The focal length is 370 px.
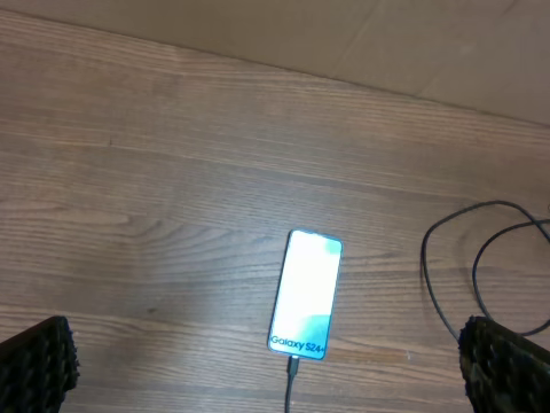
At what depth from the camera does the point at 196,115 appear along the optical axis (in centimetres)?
51.3

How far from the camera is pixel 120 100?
49.1cm

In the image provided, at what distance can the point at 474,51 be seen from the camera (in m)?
0.507

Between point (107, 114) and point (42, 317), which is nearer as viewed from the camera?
point (42, 317)

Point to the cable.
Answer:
[431, 293]

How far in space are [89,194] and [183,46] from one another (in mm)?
249

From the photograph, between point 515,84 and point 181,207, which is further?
point 515,84

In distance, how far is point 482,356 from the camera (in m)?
0.084

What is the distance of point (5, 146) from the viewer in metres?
0.443

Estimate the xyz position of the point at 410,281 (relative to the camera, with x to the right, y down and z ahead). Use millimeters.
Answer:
(192, 107, 537)

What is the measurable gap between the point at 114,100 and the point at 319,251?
342 millimetres

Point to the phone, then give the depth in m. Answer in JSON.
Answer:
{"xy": [305, 295], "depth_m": 0.487}

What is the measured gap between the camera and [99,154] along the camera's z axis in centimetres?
46.9

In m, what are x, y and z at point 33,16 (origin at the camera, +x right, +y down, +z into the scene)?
(-0.328, -0.258, 0.487)

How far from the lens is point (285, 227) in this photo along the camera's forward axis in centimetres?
50.9

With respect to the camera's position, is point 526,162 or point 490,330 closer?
point 490,330

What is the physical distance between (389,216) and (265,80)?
10.60 inches

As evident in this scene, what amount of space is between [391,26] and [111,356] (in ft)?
1.728

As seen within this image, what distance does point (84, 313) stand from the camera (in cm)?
42.6
